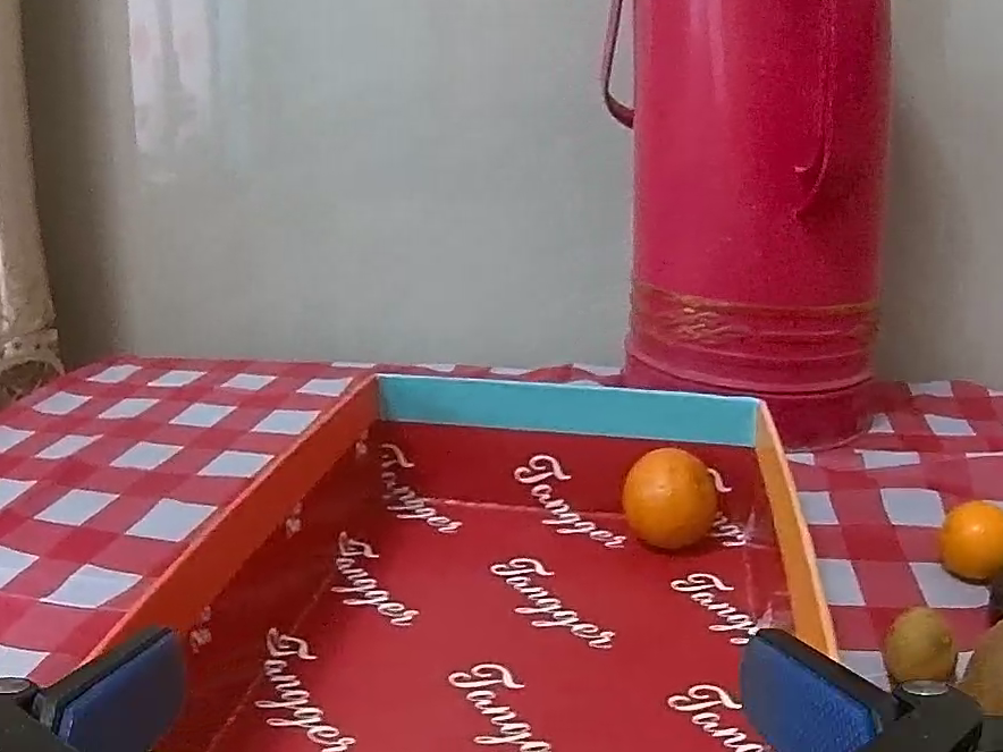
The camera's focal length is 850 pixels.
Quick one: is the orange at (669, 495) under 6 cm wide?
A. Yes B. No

A.

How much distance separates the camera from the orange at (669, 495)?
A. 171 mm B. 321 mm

B.

